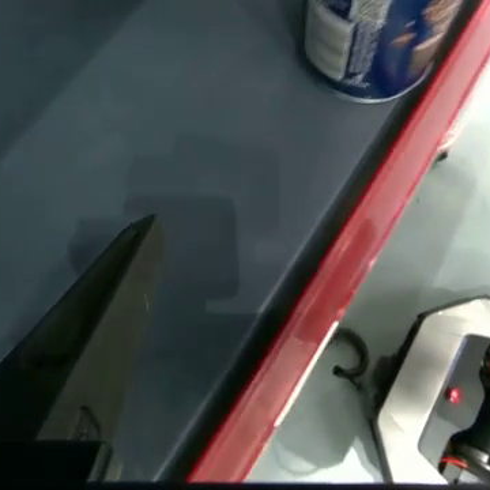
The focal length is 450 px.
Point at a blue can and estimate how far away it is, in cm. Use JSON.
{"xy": [374, 38], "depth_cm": 18.0}
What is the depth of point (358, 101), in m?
0.218
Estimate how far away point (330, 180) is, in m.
0.207
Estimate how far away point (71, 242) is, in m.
0.196
